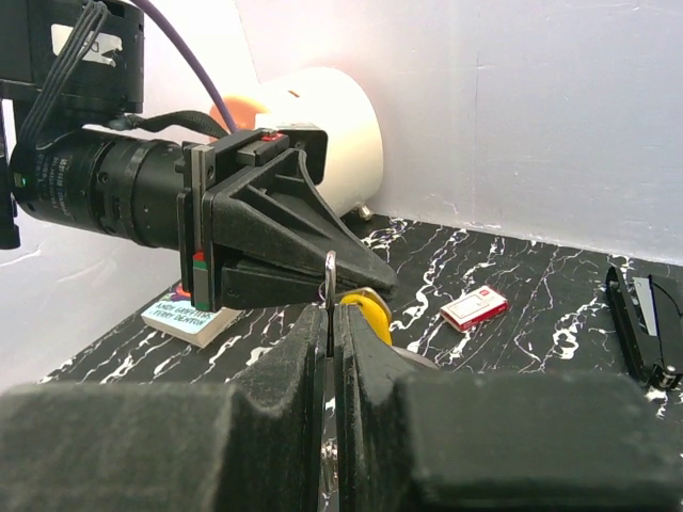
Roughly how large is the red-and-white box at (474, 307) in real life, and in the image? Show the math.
Actual size ≈ 7.4 cm
Edges: (448, 321), (501, 294)
Apparent size = √((501 − 448)² + (321 − 294)²) = 59 px
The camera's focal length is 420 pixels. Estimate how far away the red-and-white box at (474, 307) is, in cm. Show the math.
Distance from the camera = focal length × actual size / apparent size = 420 × 7.4 / 59 = 52.7 cm
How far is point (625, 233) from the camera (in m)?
0.532
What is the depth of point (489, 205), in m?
0.629
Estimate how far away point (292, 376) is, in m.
0.083
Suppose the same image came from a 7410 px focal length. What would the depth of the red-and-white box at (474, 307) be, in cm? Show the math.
Distance from the camera = focal length × actual size / apparent size = 7410 × 7.4 / 59 = 929.4 cm
